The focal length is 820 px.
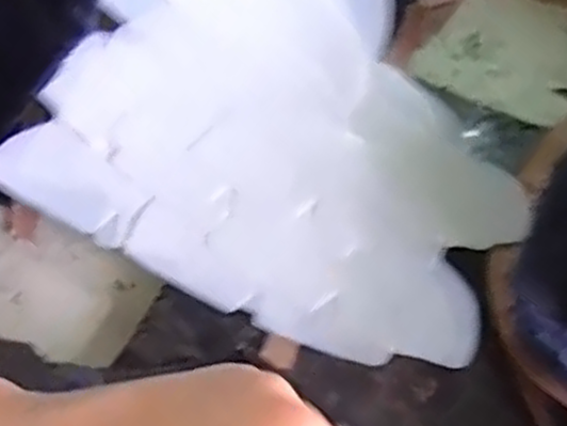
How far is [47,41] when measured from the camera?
47.5cm

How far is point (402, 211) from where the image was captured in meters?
0.465

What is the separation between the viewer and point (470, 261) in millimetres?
444

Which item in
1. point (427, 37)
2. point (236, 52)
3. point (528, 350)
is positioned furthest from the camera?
point (427, 37)

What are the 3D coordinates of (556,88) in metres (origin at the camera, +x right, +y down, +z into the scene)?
(0.184, -0.082, 0.570)

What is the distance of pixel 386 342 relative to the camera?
42.1 cm

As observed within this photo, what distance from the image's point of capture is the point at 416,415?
1.347ft

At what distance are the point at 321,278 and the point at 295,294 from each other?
0.056 ft

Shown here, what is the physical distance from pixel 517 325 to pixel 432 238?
0.223ft

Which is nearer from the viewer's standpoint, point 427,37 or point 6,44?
point 6,44

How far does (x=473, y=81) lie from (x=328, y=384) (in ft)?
0.837

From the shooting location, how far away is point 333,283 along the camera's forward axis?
1.454 ft

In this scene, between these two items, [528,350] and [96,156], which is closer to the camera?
[528,350]

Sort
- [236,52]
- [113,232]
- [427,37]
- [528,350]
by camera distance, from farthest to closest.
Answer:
[427,37]
[236,52]
[113,232]
[528,350]

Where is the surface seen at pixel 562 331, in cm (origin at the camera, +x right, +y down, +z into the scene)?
(13.9, 5.9, 40.6)

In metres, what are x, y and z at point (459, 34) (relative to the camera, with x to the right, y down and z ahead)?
(0.124, -0.123, 0.599)

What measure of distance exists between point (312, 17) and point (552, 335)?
23.9 cm

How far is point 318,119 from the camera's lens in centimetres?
49.5

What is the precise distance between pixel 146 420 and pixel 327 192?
0.934ft

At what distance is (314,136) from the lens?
49.0 centimetres

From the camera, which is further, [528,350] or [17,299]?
[17,299]

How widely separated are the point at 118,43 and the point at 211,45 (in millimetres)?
54

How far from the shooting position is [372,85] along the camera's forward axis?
1.655 feet
